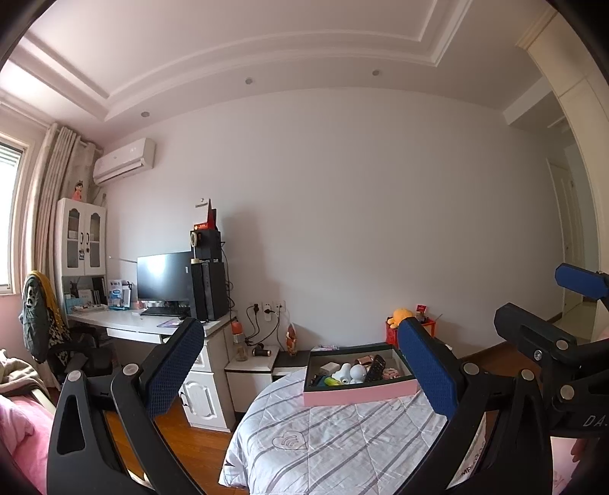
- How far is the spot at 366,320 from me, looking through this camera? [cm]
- about 160.6cm
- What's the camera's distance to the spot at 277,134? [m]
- about 1.752m
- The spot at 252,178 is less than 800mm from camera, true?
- nope
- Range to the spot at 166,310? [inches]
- about 60.6in
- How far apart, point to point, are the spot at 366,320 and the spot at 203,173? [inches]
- about 68.2in
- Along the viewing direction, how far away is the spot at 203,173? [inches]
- about 69.5in
